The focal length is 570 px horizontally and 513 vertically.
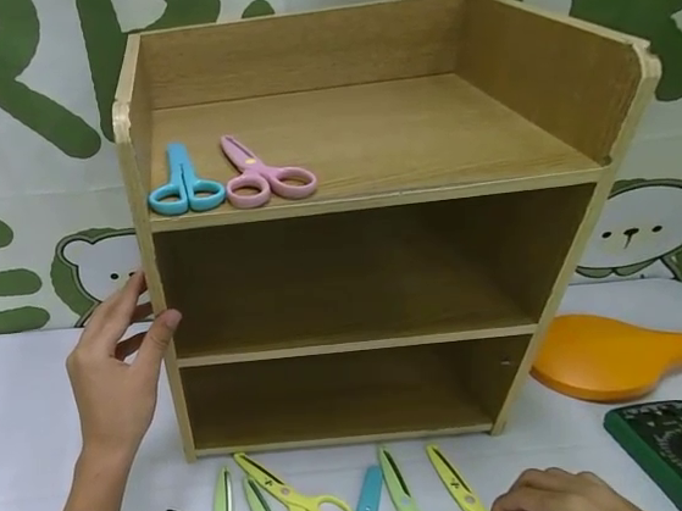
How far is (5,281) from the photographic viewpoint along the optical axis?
661 millimetres

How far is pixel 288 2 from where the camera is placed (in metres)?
0.567

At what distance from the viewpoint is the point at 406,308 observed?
542 millimetres

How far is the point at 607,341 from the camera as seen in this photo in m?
0.722

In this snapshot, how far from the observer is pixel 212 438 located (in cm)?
54.7

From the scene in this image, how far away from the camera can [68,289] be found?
0.683 m

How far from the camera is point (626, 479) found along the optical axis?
1.918 feet

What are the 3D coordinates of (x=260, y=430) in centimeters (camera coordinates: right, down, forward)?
(-7.8, 19.8, 56.0)

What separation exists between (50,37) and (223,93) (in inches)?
7.07

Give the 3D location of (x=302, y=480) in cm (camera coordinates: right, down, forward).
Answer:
(-3.5, 24.4, 54.1)

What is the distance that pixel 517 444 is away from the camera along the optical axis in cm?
60.9

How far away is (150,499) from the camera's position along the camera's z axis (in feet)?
1.632

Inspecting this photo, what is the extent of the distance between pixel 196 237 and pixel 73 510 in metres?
0.360

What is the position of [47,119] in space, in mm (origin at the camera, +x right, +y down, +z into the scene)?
(-306, -165, 562)
